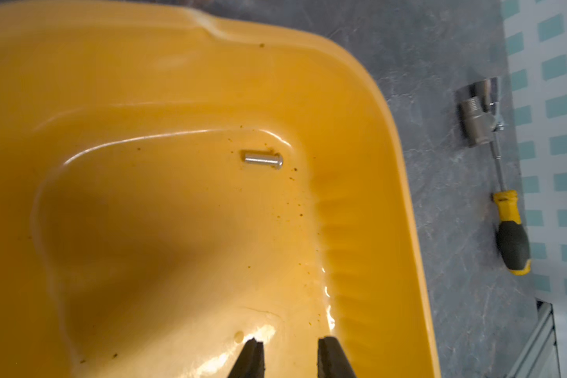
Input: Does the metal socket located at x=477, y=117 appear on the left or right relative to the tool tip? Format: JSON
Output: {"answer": "right"}
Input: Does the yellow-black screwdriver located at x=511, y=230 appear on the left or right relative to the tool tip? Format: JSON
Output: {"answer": "right"}
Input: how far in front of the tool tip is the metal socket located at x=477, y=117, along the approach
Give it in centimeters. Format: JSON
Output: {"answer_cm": 25.2}
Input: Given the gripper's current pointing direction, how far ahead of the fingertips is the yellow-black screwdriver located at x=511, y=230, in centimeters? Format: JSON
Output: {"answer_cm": 23.1}
